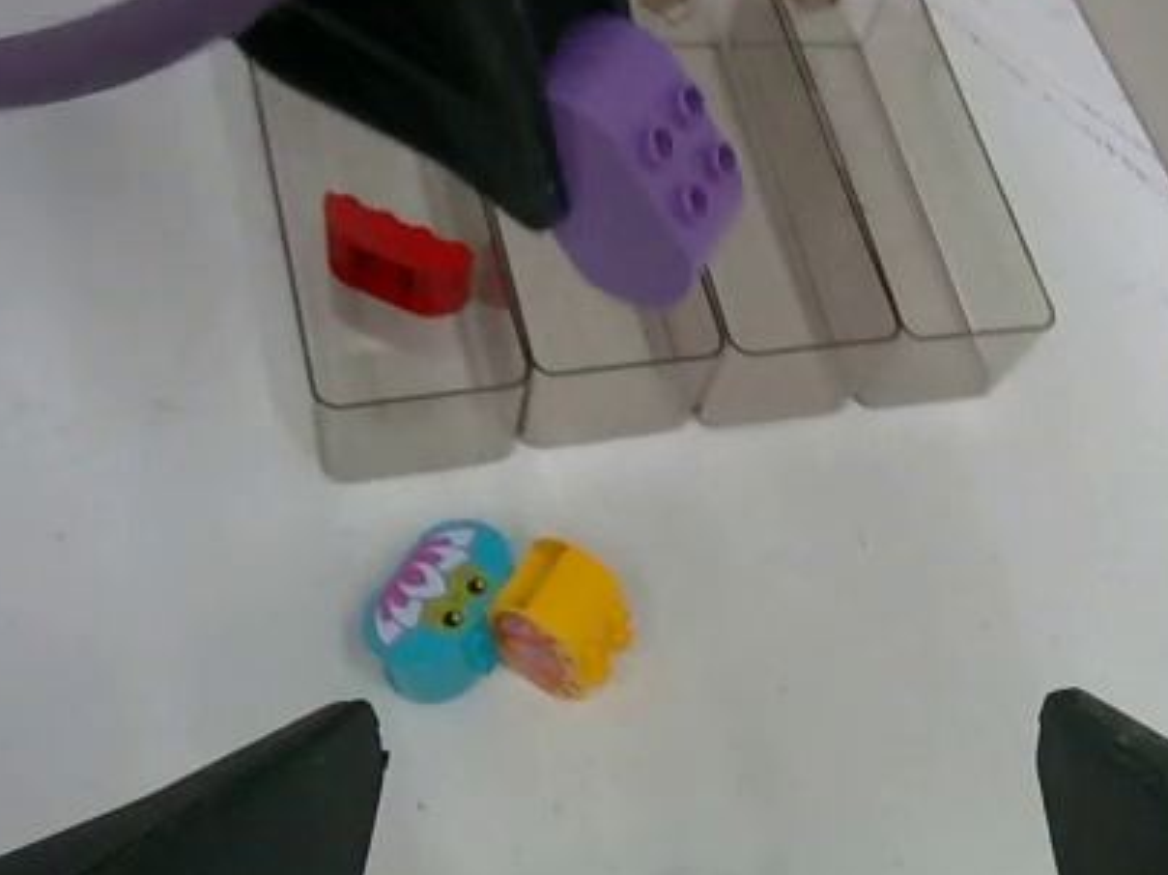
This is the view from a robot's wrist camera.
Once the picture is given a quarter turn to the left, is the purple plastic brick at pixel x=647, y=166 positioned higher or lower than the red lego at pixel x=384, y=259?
higher
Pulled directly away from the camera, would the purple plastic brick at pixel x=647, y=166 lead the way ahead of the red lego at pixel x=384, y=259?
no
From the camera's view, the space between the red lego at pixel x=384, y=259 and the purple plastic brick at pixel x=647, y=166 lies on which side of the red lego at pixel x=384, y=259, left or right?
right
